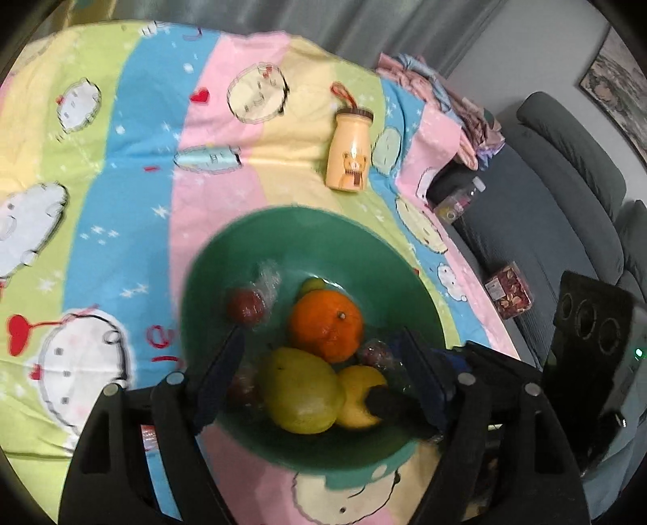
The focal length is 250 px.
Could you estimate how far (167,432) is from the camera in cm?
4.8

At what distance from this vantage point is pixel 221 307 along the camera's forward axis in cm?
18.1

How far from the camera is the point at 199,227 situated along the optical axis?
0.237m

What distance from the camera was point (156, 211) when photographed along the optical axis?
22.5 centimetres

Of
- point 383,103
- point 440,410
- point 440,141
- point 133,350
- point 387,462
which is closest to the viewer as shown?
point 440,410

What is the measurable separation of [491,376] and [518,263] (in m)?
0.546

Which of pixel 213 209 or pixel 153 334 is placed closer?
pixel 153 334

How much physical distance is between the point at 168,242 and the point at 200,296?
0.106 meters

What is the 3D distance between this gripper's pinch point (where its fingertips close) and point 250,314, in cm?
8.4

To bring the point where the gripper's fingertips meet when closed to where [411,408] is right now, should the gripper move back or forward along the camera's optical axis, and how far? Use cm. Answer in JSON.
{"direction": "back", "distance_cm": 3.8}

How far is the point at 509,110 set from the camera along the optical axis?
0.716m

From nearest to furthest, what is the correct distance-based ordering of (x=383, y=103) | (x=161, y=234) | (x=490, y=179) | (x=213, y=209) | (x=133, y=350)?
(x=133, y=350), (x=161, y=234), (x=213, y=209), (x=383, y=103), (x=490, y=179)

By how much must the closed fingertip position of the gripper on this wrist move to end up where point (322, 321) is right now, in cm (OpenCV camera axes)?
(-0.1, 1.0, 5.8)

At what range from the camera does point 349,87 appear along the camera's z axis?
1.168ft

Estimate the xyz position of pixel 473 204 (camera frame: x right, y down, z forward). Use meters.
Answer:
(0.405, -0.161, 0.572)

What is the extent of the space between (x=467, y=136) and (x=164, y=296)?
0.696m

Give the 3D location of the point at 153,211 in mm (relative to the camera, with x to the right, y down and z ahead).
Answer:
(-191, -59, 223)

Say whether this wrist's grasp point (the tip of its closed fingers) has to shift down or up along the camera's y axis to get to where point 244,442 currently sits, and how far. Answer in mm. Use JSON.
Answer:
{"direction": "down", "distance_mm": 54}

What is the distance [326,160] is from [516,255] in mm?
532

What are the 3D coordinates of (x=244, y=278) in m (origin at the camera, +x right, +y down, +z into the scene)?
(-0.066, 0.012, 0.198)

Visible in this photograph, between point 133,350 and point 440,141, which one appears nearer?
point 133,350

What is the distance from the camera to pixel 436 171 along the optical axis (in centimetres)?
57.2

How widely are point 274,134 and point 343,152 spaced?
111mm

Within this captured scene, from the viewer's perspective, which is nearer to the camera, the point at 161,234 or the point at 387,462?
the point at 387,462

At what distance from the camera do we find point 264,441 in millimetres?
110

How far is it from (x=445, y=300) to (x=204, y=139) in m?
0.448

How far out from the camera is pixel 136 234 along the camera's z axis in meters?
0.199
